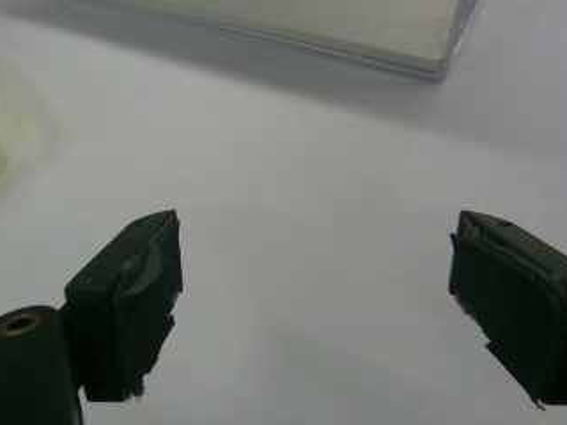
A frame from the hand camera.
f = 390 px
Give me the range from the camera to point (69,156). Reply in plain English.

About 11 in from the camera.

what is distance of point (153,117) to the camera
Reply in plain English.

Somewhere near 11 in.

How much distance lies between point (436,160) and point (149,172), point to point? Reply in plain English.

Somewhere around 7 in.

Tell me which of point (436,160) and point (295,96) sits nearer to the lens. Reply in plain English.

Should be point (436,160).

Check whether point (256,332) lies at a greater depth than point (149,172). Write 1 for yes and 0 for no.

0

